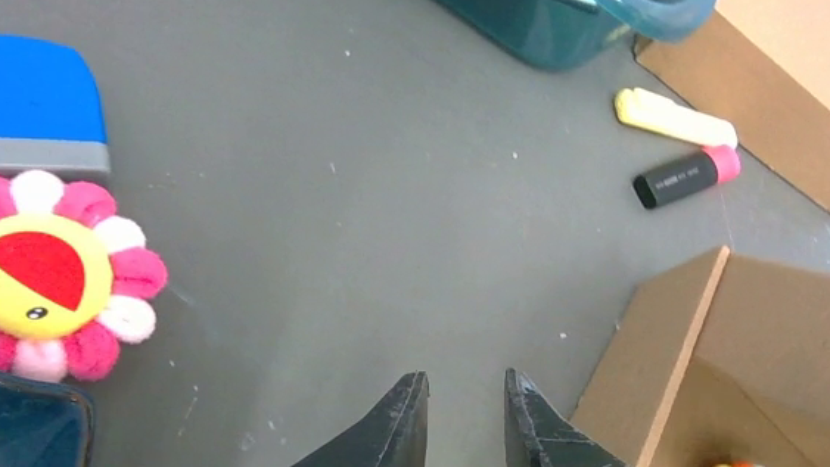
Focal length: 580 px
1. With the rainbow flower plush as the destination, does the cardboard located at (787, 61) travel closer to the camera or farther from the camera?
closer
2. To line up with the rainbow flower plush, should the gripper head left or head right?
left
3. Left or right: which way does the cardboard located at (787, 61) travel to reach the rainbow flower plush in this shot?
left
